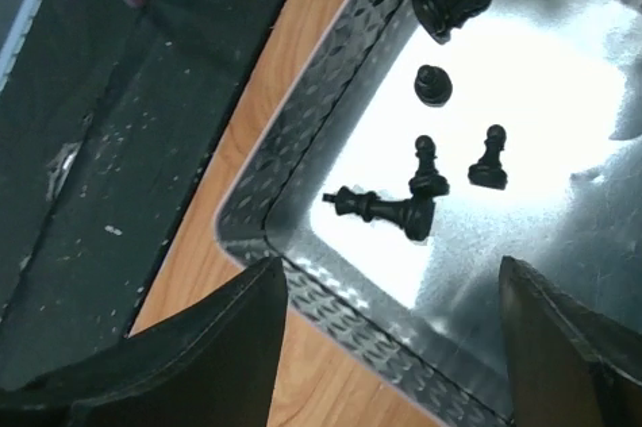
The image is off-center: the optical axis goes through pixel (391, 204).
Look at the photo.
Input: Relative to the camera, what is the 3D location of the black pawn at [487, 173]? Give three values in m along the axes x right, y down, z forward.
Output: [0.039, -0.013, 0.235]
